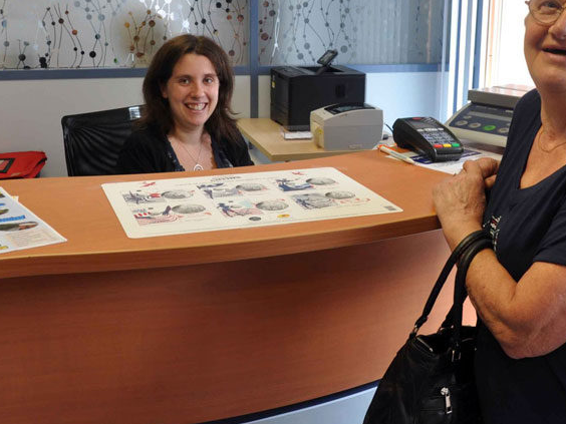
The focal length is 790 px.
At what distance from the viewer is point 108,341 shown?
1.61 m

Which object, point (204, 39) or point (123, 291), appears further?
point (204, 39)

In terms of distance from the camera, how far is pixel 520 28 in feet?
13.3

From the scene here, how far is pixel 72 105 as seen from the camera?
4.58 metres

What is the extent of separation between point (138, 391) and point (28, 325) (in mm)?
269

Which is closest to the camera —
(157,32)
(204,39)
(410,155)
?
(410,155)

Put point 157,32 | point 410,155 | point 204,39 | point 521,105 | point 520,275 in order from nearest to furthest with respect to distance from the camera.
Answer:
1. point 520,275
2. point 521,105
3. point 410,155
4. point 204,39
5. point 157,32

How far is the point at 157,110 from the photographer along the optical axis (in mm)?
2754

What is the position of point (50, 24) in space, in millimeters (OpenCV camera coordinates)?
(-1265, -1031, 4454)

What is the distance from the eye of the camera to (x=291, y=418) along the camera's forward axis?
6.03 ft

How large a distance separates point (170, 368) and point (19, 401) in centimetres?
29

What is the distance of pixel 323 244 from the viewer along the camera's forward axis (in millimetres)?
1515

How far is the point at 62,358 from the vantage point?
62.9 inches

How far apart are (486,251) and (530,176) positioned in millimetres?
167

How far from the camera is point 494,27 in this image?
4.37 meters

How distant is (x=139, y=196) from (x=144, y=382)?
15.5 inches

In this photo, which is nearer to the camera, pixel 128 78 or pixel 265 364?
pixel 265 364

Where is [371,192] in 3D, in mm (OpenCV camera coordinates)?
(203, -44, 1798)

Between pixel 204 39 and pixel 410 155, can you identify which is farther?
pixel 204 39

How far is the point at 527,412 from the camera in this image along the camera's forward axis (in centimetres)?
129

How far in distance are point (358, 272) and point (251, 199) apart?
0.30 m

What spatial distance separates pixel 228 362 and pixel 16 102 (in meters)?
3.20

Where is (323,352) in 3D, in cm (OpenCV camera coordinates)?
(9, 32, 183)
